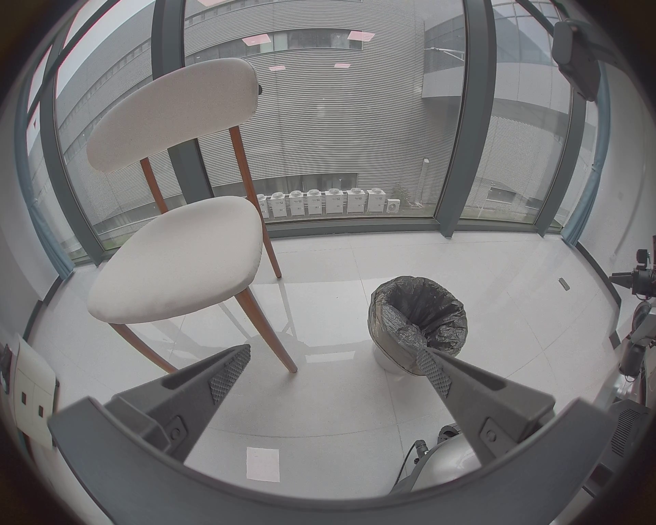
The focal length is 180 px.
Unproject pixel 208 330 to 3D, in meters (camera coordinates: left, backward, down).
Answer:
(0.454, -0.565, 0.258)

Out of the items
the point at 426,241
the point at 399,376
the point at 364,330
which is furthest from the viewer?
the point at 426,241

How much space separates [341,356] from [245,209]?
50.3cm

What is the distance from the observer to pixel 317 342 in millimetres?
565

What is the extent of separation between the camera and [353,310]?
2.148 ft

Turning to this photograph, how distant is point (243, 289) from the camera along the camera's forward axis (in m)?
0.229

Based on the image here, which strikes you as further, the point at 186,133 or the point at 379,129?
the point at 379,129

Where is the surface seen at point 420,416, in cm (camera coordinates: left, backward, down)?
(-26.4, -37.3, 44.2)

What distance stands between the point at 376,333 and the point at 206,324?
2.026ft

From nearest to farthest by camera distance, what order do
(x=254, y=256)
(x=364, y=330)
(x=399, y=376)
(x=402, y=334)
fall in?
(x=254, y=256) → (x=402, y=334) → (x=399, y=376) → (x=364, y=330)

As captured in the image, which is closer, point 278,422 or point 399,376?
point 278,422

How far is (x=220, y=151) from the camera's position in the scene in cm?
67.7

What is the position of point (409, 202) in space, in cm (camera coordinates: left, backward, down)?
(-47.6, -96.7, -35.5)

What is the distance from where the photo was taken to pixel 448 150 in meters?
0.766

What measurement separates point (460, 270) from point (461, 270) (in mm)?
12

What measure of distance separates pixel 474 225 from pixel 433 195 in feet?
1.547

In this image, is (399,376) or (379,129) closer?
(399,376)

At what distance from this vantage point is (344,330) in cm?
59.8

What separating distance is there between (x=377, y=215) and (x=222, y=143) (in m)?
0.901

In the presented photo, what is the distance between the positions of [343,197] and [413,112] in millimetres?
566

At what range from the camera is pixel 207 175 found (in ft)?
2.397

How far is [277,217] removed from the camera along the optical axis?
943 mm

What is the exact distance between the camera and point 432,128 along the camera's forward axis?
0.690 m
